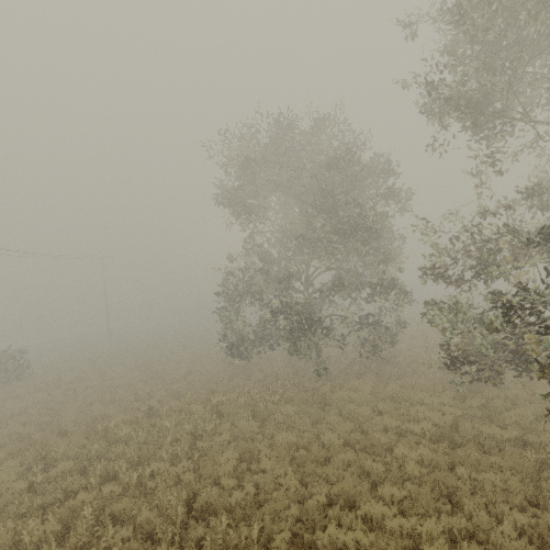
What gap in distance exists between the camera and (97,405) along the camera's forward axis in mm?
17112

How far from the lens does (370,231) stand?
15.0 meters

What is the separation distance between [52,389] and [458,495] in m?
23.9

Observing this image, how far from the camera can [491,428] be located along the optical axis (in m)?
9.54

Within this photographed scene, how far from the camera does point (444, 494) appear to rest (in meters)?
7.31

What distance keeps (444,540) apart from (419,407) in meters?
6.00

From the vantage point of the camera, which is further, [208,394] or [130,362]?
[130,362]

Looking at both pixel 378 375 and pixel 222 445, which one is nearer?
pixel 222 445

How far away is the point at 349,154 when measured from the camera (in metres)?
15.3

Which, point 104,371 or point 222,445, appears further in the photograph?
point 104,371

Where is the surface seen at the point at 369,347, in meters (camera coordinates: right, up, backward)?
(4.91, -3.80, -17.82)

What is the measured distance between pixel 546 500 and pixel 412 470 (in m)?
2.64

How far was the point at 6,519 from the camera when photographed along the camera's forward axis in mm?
8647

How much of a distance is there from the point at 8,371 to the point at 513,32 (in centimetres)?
3491

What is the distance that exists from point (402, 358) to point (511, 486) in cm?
1268

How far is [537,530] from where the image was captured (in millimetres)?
5739

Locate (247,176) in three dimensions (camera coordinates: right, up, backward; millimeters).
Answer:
(-1378, 5053, -18506)

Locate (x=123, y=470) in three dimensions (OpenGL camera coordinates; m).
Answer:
(-4.07, -5.31, -9.44)

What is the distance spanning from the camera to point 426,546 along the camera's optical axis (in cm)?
573

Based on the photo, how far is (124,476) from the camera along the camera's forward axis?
367 inches

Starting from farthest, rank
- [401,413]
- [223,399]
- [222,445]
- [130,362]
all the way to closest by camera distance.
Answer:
1. [130,362]
2. [223,399]
3. [401,413]
4. [222,445]

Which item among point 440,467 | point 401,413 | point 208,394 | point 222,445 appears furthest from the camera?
point 208,394
